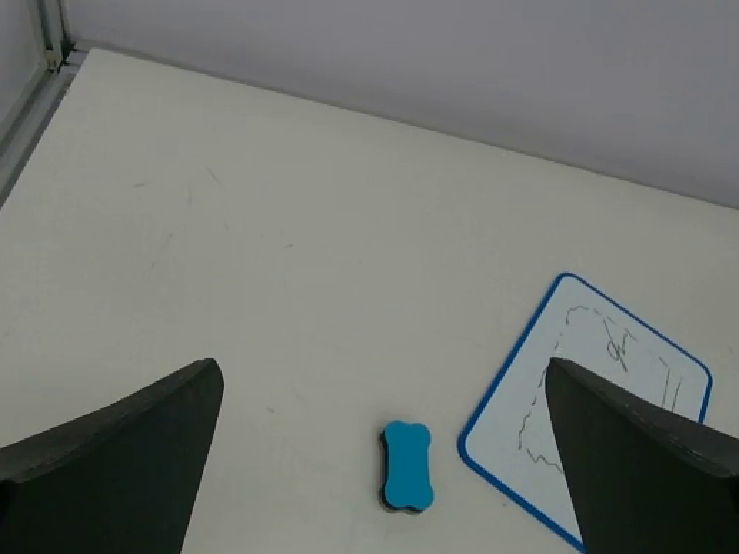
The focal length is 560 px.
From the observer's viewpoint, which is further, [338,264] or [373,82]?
[373,82]

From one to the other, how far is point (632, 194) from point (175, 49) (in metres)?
0.652

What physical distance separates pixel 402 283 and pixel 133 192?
283 mm

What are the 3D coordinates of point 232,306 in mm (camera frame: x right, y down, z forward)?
(-124, 27, 514)

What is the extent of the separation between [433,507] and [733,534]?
1.342 ft

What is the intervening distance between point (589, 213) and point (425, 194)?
0.240 metres

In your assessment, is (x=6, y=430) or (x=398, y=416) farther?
(x=398, y=416)

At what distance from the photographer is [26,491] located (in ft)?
0.232

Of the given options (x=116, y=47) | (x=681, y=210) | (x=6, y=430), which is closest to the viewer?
(x=6, y=430)

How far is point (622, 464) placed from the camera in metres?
0.099

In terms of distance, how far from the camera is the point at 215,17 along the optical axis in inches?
26.70

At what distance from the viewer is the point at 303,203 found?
2.024 ft

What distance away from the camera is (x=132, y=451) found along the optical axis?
0.099m

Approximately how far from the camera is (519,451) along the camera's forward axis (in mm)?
497

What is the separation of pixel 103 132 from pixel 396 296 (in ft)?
1.161

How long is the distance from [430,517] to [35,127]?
0.553 m

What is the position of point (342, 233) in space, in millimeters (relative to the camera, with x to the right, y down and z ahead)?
(-29, -46, 605)

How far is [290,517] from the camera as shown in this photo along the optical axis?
41.2 centimetres

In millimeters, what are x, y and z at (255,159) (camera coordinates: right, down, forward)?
(-128, -132, 640)

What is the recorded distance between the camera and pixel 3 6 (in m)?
0.590

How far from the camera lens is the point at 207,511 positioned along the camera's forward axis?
400 mm

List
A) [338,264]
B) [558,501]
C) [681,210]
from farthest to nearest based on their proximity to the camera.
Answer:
[681,210] → [338,264] → [558,501]

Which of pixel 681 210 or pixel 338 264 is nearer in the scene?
pixel 338 264
